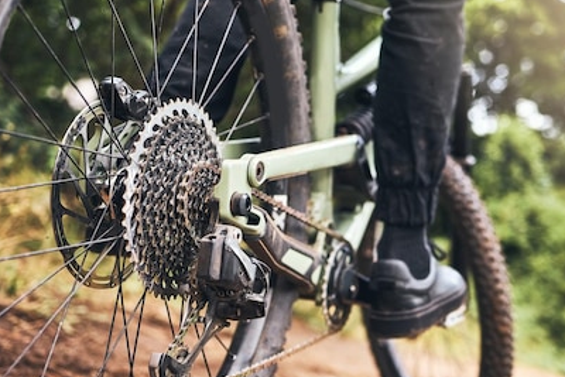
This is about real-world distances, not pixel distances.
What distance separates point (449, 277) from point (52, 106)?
2379 mm

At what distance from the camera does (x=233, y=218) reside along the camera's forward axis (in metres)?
1.27

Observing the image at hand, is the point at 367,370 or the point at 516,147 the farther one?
the point at 516,147

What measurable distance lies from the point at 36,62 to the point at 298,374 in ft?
5.24

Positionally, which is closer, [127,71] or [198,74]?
[198,74]

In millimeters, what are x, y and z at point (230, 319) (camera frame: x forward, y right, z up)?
(1299, -83, -213)

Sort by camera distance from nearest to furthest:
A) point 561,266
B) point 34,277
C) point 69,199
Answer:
point 69,199 → point 34,277 → point 561,266

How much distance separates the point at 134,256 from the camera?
1.11 meters

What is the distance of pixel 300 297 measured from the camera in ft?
5.25

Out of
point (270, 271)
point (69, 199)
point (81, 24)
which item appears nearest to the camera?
point (69, 199)

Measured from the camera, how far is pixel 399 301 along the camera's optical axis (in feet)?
5.28

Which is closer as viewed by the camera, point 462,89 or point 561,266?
point 462,89

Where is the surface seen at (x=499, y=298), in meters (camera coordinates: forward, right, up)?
(2.08, 0.57, -0.29)

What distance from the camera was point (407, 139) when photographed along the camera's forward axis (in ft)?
5.11

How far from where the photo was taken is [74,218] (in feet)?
3.79

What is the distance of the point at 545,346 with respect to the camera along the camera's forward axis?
544 centimetres

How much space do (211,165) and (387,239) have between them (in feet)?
1.71

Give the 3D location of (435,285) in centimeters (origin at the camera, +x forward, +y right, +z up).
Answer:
(168, 32, -21)

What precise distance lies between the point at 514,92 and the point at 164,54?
1028 centimetres

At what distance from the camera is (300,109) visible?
1.50 meters

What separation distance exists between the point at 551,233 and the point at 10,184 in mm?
4567

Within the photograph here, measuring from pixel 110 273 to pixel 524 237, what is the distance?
543 centimetres

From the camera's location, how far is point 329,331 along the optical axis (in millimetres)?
1636
